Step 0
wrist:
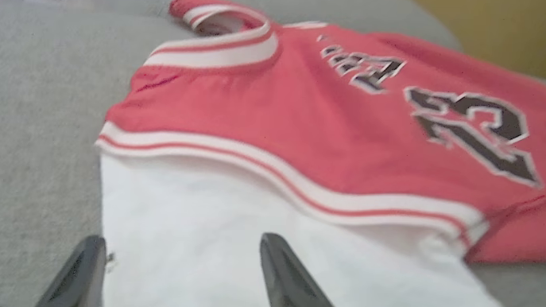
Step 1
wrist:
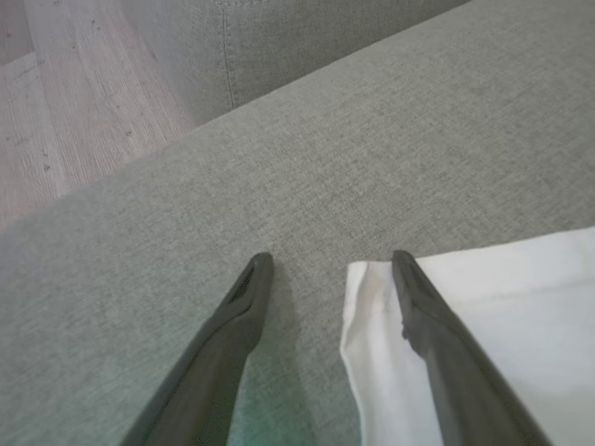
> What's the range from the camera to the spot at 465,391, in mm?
73 millimeters
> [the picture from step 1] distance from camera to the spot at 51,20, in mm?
751 millimeters
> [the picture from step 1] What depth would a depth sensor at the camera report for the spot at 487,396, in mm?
69 millimeters
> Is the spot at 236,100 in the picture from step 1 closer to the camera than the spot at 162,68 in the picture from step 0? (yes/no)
no
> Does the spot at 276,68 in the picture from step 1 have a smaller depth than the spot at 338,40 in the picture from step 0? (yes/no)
yes
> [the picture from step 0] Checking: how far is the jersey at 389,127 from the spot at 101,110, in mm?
140 millimeters
